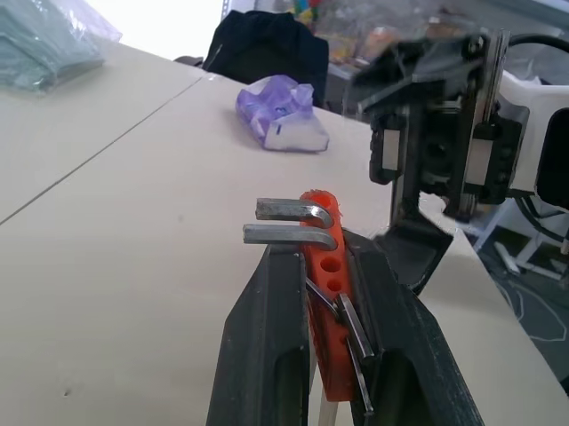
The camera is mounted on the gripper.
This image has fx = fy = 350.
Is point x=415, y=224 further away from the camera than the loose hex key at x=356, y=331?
yes
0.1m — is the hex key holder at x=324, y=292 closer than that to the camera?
yes
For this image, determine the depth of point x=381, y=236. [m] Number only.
0.162
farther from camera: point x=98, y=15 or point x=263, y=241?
point x=98, y=15
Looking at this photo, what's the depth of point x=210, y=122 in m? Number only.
0.441
